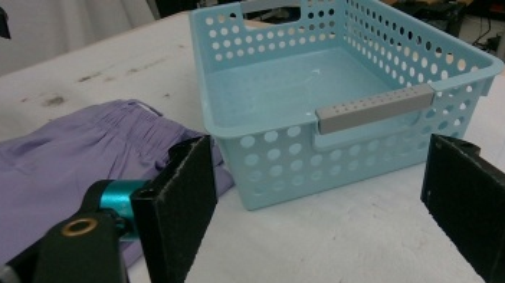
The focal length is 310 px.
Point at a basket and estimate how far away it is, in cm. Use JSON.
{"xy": [331, 88], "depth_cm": 37.1}
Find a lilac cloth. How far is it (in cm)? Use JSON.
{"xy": [107, 142], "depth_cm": 28.8}
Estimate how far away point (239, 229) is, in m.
0.23
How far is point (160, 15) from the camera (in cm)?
180.0
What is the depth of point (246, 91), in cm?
38.3
